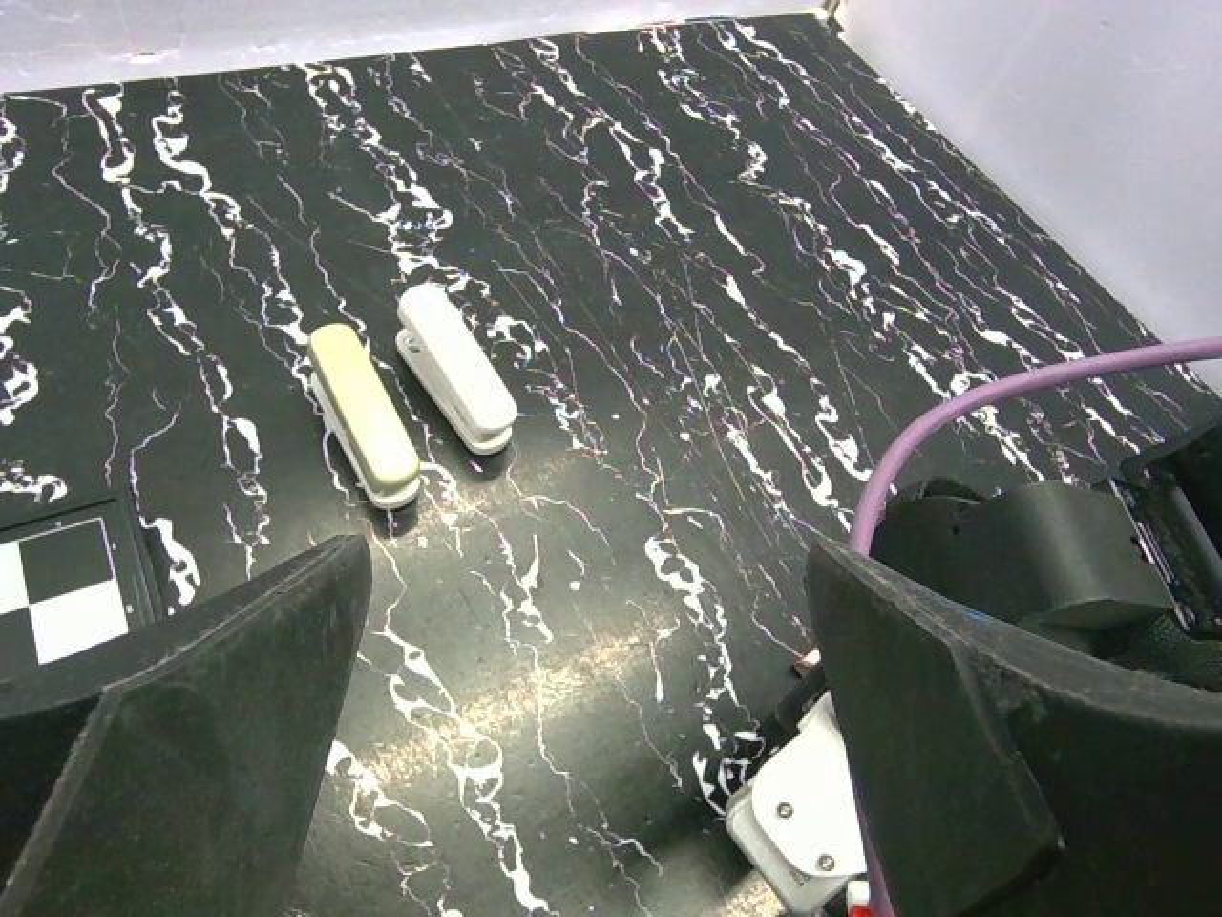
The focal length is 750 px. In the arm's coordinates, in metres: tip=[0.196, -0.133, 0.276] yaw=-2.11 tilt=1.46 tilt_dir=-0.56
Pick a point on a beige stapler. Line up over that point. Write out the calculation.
Beige stapler: at (365, 413)
Where the gripper would land: (461, 789)
Offset right in the picture ≈ -0.075 m
Offset up in the picture ≈ 0.180 m
Picture right, in the arm's axes = (cos(yaw), sin(yaw)) = (cos(-2.11), sin(-2.11)) = (-0.513, -0.858)
Picture up, in the arm's axes = (-sin(yaw), cos(yaw)) = (0.858, -0.513)
Move = offset right * picture right + offset up * picture up = -0.075 * (-0.513, -0.858) + 0.180 * (0.858, -0.513) = (0.193, -0.028) m
New position = tip + move = (0.196, -0.133) + (0.193, -0.028) = (0.389, -0.161) m
Length of the move = sqrt(0.193^2 + (-0.028)^2) = 0.195 m
Lined up before moving (within 0.02 m)? 0.195 >= 0.02, so no
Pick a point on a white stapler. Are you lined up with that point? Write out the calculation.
White stapler: at (455, 367)
Where the gripper would land: (461, 789)
Offset right in the picture ≈ -0.032 m
Offset up in the picture ≈ 0.222 m
Picture right, in the arm's axes = (cos(yaw), sin(yaw)) = (cos(-2.11), sin(-2.11)) = (-0.513, -0.858)
Picture up, in the arm's axes = (-sin(yaw), cos(yaw)) = (0.858, -0.513)
Move = offset right * picture right + offset up * picture up = -0.032 * (-0.513, -0.858) + 0.222 * (0.858, -0.513) = (0.207, -0.086) m
New position = tip + move = (0.196, -0.133) + (0.207, -0.086) = (0.403, -0.219) m
Length of the move = sqrt(0.207^2 + (-0.086)^2) = 0.224 m
Lined up (within 0.02 m)? 0.224 >= 0.02, so no
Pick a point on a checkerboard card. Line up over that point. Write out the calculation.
Checkerboard card: at (67, 583)
Where the gripper would land: (461, 789)
Offset right in the picture ≈ -0.196 m
Offset up in the picture ≈ 0.077 m
Picture right, in the arm's axes = (cos(yaw), sin(yaw)) = (cos(-2.11), sin(-2.11)) = (-0.513, -0.858)
Picture up, in the arm's axes = (-sin(yaw), cos(yaw)) = (0.858, -0.513)
Move = offset right * picture right + offset up * picture up = -0.196 * (-0.513, -0.858) + 0.077 * (0.858, -0.513) = (0.167, 0.129) m
New position = tip + move = (0.196, -0.133) + (0.167, 0.129) = (0.363, -0.004) m
Length of the move = sqrt(0.167^2 + 0.129^2) = 0.211 m
Lined up before moving (within 0.02 m)? 0.211 >= 0.02, so no
